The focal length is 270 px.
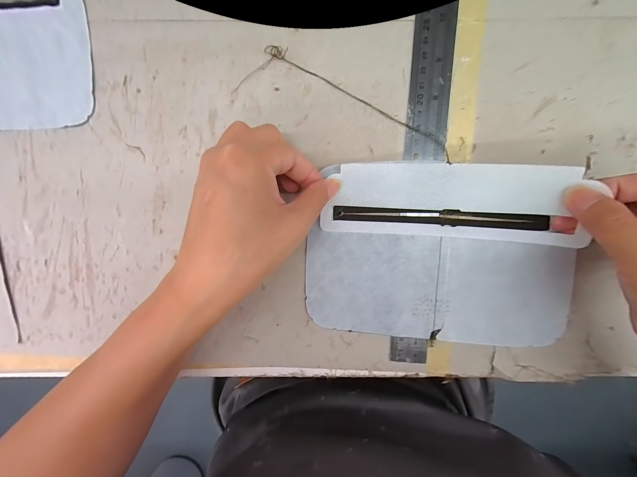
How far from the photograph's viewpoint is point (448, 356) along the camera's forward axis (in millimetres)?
215

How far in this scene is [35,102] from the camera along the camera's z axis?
217 millimetres

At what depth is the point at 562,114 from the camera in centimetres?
18.8

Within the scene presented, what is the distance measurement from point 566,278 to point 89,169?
1.261 ft

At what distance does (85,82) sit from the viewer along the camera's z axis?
0.689 feet

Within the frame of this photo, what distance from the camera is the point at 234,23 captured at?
0.201m

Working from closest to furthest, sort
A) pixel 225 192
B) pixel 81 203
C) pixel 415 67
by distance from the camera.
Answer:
pixel 225 192
pixel 415 67
pixel 81 203

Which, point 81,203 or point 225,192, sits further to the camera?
point 81,203

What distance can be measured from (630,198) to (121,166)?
1.161 feet

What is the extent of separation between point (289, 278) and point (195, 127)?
0.141m

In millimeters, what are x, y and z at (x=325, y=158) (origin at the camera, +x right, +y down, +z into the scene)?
(5, -62, 207)

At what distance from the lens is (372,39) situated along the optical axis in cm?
19.5

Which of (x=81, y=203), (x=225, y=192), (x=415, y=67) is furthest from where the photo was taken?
(x=81, y=203)

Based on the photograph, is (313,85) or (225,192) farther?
(313,85)

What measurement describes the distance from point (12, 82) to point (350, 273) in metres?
0.311

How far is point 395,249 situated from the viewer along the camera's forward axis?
209 mm

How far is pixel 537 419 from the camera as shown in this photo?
1.130 feet

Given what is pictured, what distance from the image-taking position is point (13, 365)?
0.245m

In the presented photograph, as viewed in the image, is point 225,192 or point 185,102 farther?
point 185,102

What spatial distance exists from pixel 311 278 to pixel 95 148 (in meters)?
0.205

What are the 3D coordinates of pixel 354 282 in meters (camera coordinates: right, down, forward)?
(0.029, 0.035, 0.214)

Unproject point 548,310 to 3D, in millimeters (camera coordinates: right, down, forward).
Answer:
(176, 56, 205)

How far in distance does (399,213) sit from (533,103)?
12.0cm
